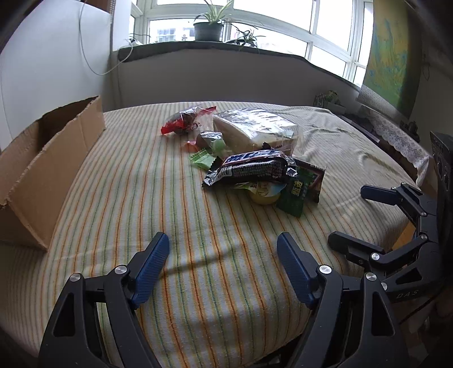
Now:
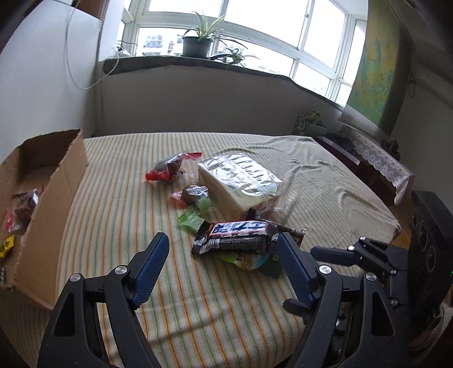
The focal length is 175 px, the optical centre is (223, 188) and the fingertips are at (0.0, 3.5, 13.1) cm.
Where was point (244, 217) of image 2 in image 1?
[259, 149]
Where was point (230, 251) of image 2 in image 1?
[244, 180]
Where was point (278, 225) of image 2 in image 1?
[295, 159]
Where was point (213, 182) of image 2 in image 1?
[227, 127]
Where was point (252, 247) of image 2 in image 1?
[268, 172]
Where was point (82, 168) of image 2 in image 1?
[100, 131]
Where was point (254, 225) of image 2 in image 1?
[268, 152]
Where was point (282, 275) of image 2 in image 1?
[305, 215]
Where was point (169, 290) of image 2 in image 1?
[172, 221]
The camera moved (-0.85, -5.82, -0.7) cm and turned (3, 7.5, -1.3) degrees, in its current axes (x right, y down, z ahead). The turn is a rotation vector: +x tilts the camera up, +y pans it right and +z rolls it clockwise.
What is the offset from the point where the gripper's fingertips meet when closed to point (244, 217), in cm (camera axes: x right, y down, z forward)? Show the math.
Same point in image 1: (259, 149)
Lens distortion: small
With the camera's turn undone = (259, 149) rotated by (-3, -7.5, 1.3) degrees = (236, 160)
Disparity in y = 160 − 217 = -57 px
Pixels from centre = 160 − 188 = -28 px
Depth = (focal length × move down − pixels from centre × move ahead) / disparity = (175 × (-5.82) − (-28) × (-0.7)) / (-57) = (-1018.5 − 19.6) / (-57) = -1038.1 / (-57) = 18.2 cm
Right of the camera = (x − centre x) × depth / focal length = (244 − 223) × 18.2 / 175 = 2.2 cm
Down from the camera = (y − centre y) × depth / focal length = (217 − 188) × 18.2 / 175 = 3.0 cm
From the fingertips = (right, down, depth) − fingertips = (2.2, 3.0, 18.2) − (0.0, 3.5, 13.1) = (2.2, -0.5, 5.1) cm
Would closing now pinch that exact spot? no
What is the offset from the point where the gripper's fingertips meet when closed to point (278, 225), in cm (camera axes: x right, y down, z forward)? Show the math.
Same point in image 1: (295, 159)
Lens distortion: too large to triangulate
Depth ≈ 17.6 cm
Right of the camera ≈ 5.8 cm
Down from the camera ≈ 3.9 cm
From the fingertips = (right, down, depth) − fingertips = (5.8, 3.9, 17.6) − (0.0, 3.5, 13.1) = (5.8, 0.4, 4.5) cm
Would closing now pinch that exact spot? no
